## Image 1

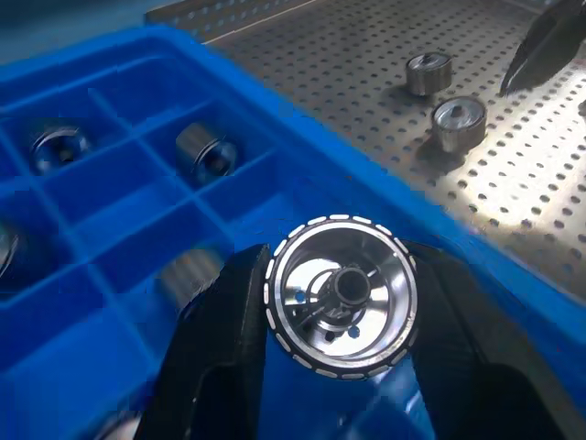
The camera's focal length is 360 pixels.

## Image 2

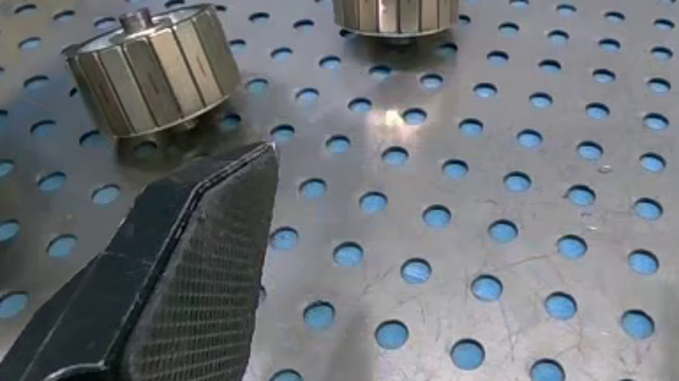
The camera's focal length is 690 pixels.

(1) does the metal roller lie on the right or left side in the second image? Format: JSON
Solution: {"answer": "left"}
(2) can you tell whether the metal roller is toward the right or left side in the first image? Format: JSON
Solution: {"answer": "right"}
